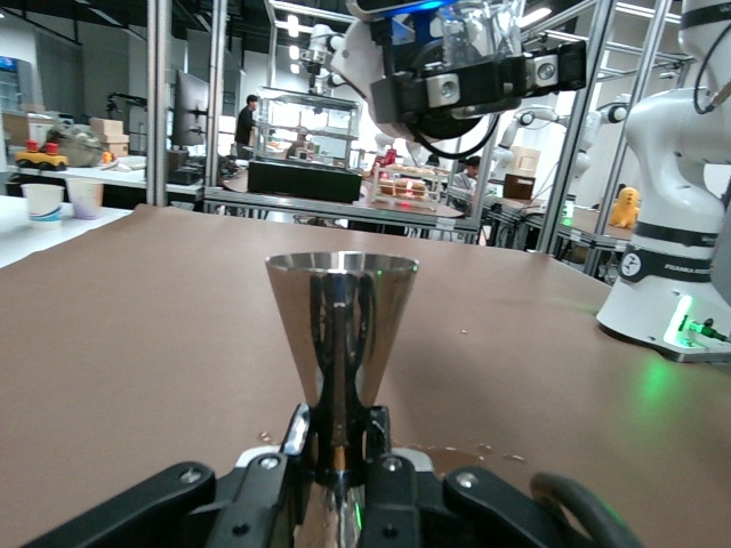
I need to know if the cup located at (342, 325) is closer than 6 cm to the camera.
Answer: Nope
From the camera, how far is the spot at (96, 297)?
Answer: 58.1 cm
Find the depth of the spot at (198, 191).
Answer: 175.7 cm
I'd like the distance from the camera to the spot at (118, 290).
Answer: 61.7 cm
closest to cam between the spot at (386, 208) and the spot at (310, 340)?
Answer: The spot at (310, 340)
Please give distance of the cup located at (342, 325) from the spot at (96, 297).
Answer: 58.1 cm
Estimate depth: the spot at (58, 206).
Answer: 91.2 cm
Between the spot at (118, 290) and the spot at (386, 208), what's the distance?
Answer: 148.1 cm
